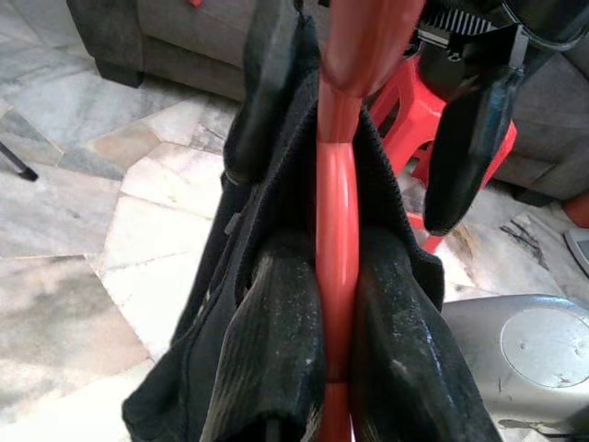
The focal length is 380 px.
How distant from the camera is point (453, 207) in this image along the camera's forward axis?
13.5cm

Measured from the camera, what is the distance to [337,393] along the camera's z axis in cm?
6.7

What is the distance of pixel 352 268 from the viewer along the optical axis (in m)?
0.069

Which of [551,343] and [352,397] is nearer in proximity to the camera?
[352,397]

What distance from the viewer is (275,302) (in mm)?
62

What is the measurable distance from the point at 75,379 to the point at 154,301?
0.208 m

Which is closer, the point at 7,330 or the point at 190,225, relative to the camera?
the point at 7,330

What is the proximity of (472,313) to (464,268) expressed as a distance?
3.440 ft

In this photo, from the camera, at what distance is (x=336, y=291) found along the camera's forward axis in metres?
0.068

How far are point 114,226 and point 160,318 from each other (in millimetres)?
270

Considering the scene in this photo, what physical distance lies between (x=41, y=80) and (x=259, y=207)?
1375 millimetres

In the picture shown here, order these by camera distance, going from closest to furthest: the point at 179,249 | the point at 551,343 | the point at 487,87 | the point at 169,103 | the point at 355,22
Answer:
the point at 355,22 < the point at 487,87 < the point at 551,343 < the point at 179,249 < the point at 169,103

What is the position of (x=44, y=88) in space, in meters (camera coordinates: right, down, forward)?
(-0.773, -0.396, 1.117)

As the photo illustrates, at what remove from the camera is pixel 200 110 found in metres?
1.254

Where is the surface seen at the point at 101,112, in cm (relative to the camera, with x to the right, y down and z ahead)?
(-60.3, -32.5, 112.4)

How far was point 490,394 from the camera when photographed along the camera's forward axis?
25.5 cm

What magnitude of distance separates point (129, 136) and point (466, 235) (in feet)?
3.839

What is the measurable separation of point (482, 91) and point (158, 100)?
125.9cm

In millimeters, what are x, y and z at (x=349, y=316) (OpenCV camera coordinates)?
(9, 18, 68)

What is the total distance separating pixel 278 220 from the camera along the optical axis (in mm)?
90

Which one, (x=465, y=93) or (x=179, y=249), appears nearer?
(x=465, y=93)

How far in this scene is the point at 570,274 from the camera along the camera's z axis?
4.541 feet

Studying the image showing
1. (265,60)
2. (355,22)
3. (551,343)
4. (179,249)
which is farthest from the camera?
(179,249)
